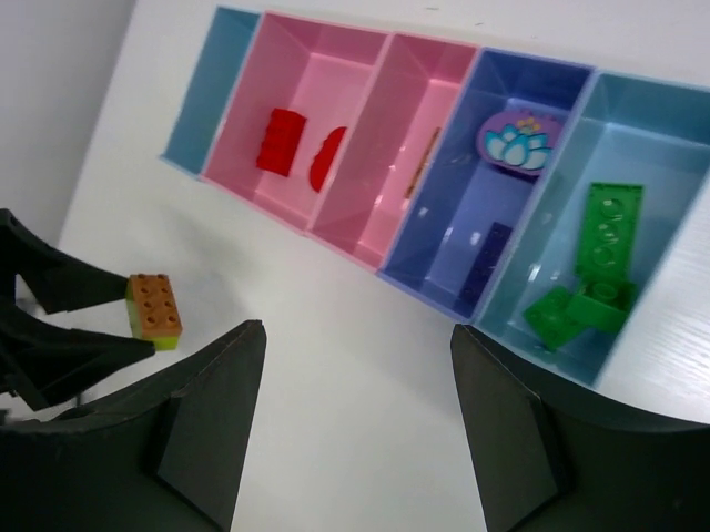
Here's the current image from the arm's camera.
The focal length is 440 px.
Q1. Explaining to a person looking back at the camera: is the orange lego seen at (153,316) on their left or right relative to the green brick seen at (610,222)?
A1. Right

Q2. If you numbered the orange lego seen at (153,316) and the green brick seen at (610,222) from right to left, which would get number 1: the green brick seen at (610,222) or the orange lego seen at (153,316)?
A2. The green brick

